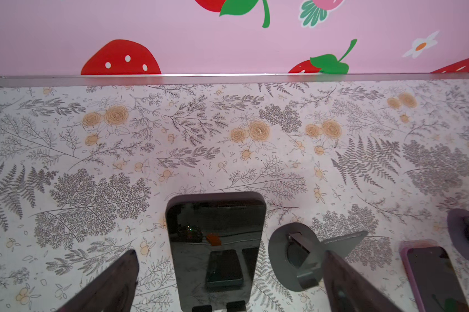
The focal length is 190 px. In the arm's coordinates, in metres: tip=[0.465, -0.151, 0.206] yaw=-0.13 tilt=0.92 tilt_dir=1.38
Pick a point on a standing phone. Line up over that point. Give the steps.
Standing phone: pixel (216, 232)
Going straight down, the gripper lands at: (223, 257)
Error right in the picture ≈ -0.007 m
Error up in the picture ≈ 0.016 m
Picture right, in the arm's axes = (cos(yaw), sin(yaw)) = (cos(-0.13), sin(-0.13)) = (0.992, -0.130)
Picture up, in the arm's axes = (-sin(yaw), cos(yaw)) = (0.130, 0.992)
Move = error right × picture right + error up × picture up = -0.007 × (0.992, -0.130) + 0.016 × (0.130, 0.992) = (-0.005, 0.017) m
Target = tip + move = (0.465, -0.151) + (-0.005, 0.017) = (0.460, -0.134) m
Length of the move = √((-0.005)² + 0.017²) = 0.018 m
Lined up already (within 0.02 m)? 0.018 < 0.02, so yes
